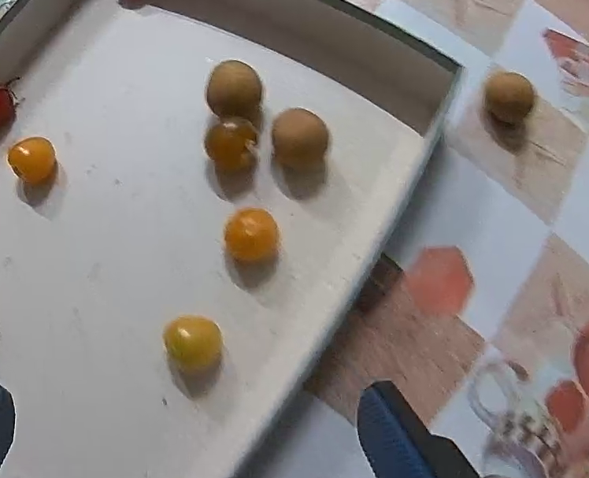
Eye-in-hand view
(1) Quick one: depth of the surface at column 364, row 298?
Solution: 20.5 cm
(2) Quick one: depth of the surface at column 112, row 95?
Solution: 21.9 cm
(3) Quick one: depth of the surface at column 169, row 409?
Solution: 18.5 cm
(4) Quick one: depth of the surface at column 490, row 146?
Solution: 22.3 cm
